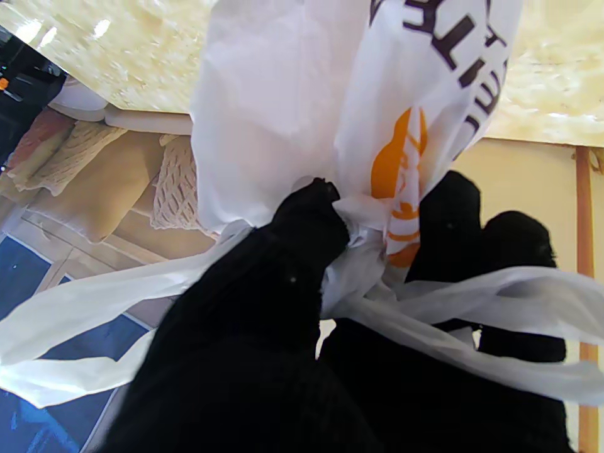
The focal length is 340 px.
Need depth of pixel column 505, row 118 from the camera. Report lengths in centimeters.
29.9 cm
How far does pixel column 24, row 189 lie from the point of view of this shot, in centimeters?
75.3 cm
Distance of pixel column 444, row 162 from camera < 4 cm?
no
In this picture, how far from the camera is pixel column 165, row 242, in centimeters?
47.8 cm
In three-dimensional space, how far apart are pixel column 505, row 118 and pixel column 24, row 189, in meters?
0.874 m
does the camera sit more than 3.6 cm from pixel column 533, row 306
yes
